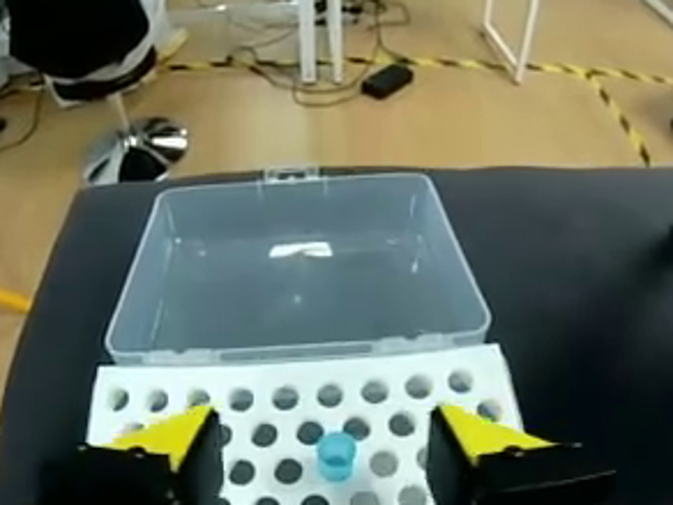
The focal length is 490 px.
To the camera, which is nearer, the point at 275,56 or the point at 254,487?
the point at 254,487

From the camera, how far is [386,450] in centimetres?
12.8

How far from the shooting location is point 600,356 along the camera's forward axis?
214 mm

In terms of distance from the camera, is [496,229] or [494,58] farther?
[494,58]

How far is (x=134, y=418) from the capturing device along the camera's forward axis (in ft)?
0.431

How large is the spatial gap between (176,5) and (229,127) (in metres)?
1.239

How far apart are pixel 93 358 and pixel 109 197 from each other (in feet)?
0.376

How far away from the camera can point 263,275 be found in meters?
0.233

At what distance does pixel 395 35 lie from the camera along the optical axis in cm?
196.0

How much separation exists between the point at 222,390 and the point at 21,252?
140.1 cm

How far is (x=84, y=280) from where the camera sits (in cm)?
24.3

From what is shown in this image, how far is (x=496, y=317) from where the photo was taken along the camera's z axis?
9.05 inches

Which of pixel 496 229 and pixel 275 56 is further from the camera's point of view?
pixel 275 56

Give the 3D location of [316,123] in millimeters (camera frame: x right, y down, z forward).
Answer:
(-63, -423, 1569)

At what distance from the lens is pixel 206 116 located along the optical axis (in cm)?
161.2

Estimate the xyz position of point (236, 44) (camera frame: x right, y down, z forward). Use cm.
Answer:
(-42.8, -88.8, 193.8)

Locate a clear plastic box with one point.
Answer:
(300, 261)

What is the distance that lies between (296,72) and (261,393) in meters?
1.798
